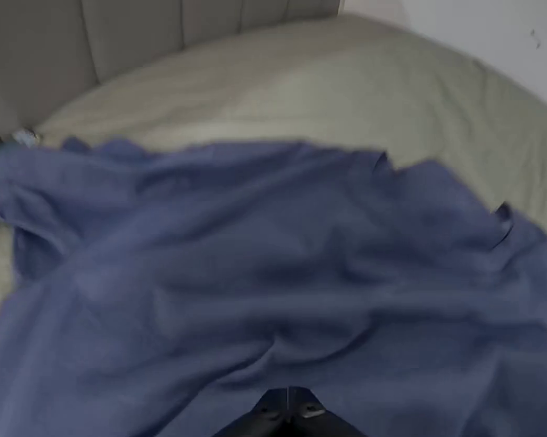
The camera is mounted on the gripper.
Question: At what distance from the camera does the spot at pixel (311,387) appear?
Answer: Roughly 13.0 cm.

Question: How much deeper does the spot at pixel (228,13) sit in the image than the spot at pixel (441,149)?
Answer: Roughly 19.7 cm.

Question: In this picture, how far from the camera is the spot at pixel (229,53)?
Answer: Roughly 43.2 cm.

